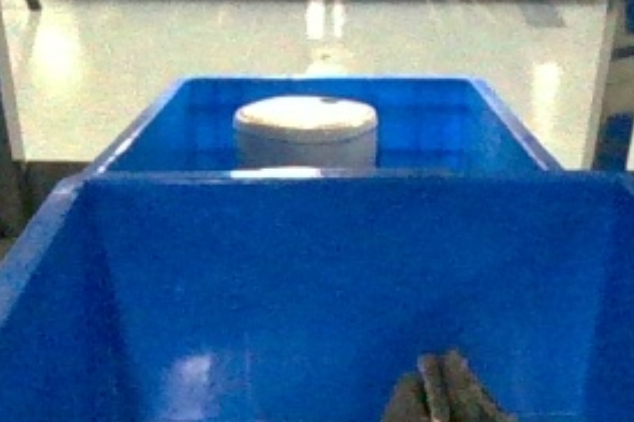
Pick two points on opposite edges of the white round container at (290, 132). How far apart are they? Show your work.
Physical size ≈ 13.9 cm
Endpoints: (236, 132), (376, 132)
Size in the image = 376 - 236 = 140 px
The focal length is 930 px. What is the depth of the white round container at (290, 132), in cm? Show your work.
Depth = focal length · physical size / size in the image = 930 · 13.9 / 140 = 92.3 cm
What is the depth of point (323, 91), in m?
1.023
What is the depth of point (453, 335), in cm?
61.4
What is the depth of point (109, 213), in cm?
57.0
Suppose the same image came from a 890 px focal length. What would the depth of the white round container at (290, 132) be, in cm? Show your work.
Depth = focal length · physical size / size in the image = 890 · 13.9 / 140 = 88.4 cm
